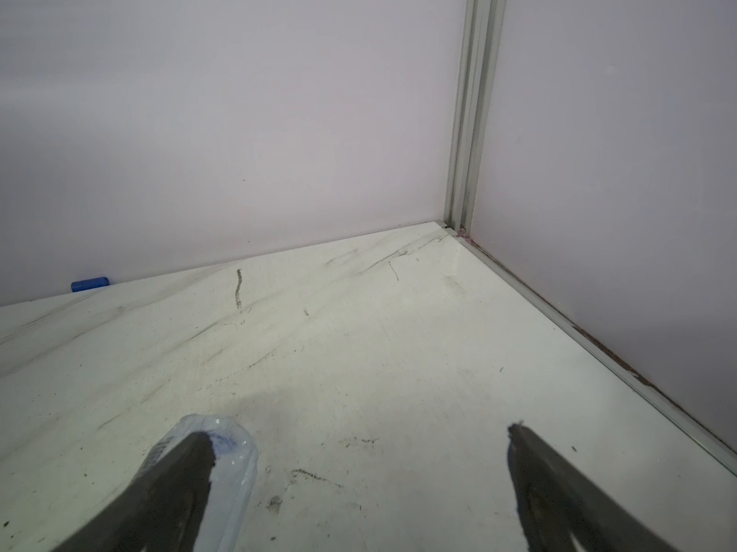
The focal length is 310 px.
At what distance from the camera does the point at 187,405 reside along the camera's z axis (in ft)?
0.744

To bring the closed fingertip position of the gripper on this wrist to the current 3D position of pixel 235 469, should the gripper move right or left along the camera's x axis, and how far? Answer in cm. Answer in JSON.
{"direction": "left", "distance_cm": 6.4}

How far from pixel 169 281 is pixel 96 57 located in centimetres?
21.4

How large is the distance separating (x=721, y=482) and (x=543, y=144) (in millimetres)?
287

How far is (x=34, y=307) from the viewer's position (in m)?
0.318

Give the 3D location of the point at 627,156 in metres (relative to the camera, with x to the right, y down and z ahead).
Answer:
(0.219, -0.095, 0.270)

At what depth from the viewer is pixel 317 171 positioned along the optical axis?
1.315ft

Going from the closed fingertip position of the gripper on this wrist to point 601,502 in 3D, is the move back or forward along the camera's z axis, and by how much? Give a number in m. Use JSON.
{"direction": "back", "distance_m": 0.030}

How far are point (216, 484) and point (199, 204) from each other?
312 millimetres

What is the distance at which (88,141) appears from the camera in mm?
306

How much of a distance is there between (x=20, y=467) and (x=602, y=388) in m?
0.400

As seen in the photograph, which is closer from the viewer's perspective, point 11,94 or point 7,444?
point 7,444

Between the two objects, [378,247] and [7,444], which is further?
[378,247]

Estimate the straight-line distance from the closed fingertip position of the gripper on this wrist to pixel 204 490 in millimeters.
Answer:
45

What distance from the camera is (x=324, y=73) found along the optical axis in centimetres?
34.6

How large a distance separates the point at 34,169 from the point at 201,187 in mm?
155

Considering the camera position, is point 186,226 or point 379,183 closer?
point 186,226

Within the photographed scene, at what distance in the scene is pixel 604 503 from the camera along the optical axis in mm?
65

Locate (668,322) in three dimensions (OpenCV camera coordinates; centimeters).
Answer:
(25.0, 3.6, 27.0)

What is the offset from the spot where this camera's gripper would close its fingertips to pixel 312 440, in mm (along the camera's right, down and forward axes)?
(-32, 54, 111)

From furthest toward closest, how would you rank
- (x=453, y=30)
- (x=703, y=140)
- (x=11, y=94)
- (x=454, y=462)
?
1. (x=453, y=30)
2. (x=11, y=94)
3. (x=703, y=140)
4. (x=454, y=462)

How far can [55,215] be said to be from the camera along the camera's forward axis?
0.327m

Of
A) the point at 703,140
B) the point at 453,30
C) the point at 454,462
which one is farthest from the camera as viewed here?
the point at 453,30

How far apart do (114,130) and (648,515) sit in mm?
510

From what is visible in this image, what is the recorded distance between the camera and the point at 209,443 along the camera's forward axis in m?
0.096

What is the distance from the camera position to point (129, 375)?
0.811 ft

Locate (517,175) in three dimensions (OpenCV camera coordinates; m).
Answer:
(0.180, -0.114, 0.381)
